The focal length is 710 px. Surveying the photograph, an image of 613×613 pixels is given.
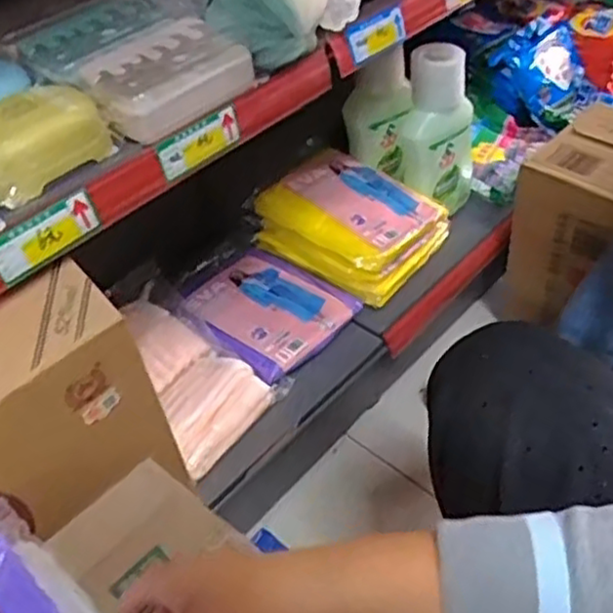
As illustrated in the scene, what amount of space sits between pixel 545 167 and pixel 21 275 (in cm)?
65.3

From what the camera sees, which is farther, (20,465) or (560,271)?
(560,271)

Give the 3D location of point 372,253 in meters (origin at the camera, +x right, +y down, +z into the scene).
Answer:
(0.088, -0.070, 0.935)

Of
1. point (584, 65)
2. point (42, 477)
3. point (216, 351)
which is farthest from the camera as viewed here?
point (584, 65)

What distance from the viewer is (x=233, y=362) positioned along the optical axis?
2.938ft

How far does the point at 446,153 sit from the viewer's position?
1.015 metres

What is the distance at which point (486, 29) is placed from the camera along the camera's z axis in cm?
124.1

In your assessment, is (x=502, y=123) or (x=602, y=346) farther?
(x=502, y=123)

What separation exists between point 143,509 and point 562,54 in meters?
1.043

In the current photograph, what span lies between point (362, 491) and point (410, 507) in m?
0.068

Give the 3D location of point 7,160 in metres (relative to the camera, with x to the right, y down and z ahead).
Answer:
(-0.225, -0.111, 0.557)

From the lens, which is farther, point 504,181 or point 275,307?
point 504,181

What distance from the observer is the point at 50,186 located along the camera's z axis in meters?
0.583

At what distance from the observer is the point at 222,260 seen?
41.84 inches

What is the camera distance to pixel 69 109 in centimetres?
58.6

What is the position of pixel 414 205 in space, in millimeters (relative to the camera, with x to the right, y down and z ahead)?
(153, -143, 994)

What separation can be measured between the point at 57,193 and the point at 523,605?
1.464 feet

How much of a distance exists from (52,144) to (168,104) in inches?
4.11

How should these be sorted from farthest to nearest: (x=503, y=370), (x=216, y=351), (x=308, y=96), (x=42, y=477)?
(x=216, y=351), (x=308, y=96), (x=42, y=477), (x=503, y=370)

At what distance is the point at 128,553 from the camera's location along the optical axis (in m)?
0.507

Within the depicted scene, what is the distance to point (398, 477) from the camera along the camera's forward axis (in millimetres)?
981

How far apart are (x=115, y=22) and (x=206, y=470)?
0.484m

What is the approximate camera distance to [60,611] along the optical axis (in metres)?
0.453
